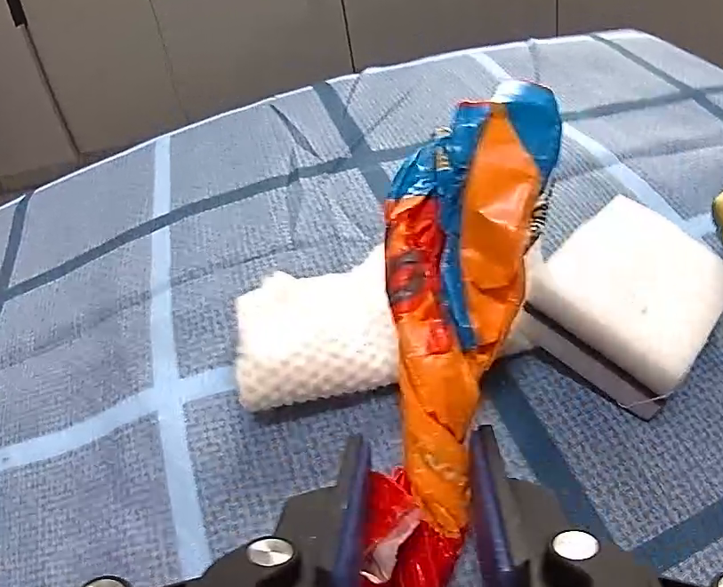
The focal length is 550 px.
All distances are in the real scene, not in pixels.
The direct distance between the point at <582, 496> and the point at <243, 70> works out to 1187 millimeters.
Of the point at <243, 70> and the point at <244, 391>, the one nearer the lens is the point at <244, 391>.
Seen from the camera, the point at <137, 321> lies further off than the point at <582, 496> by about 73 millimeters.
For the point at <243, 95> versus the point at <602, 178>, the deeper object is the point at <243, 95>.
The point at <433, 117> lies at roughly 284 millimeters from the camera.
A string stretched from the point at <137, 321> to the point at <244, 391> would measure 79 millimeters.
